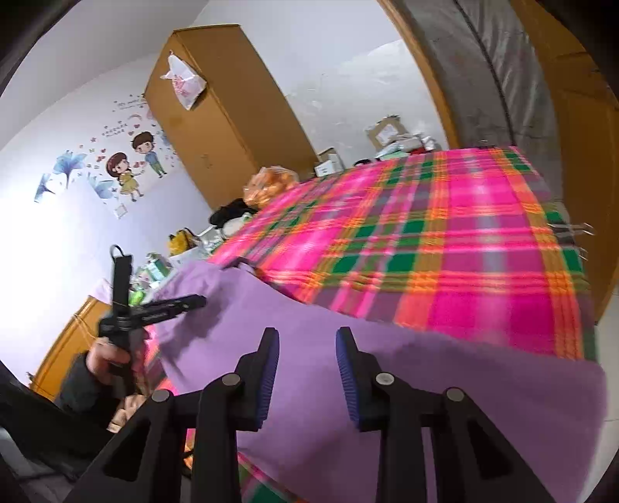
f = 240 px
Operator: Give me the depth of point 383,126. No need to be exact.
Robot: about 1.10 m
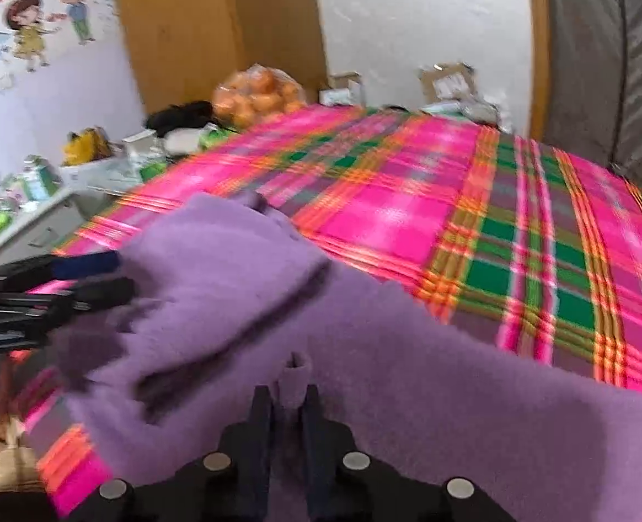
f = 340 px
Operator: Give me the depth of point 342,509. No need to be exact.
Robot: about 0.06 m
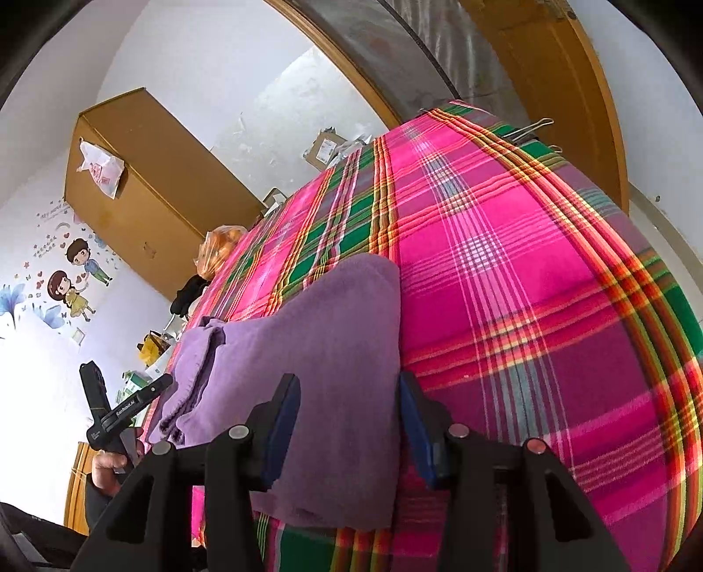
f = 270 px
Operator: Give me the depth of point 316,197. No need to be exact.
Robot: about 0.50 m
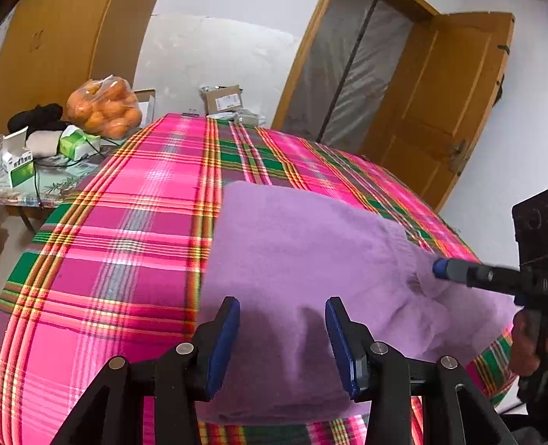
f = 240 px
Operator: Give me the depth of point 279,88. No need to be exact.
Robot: about 1.32 m
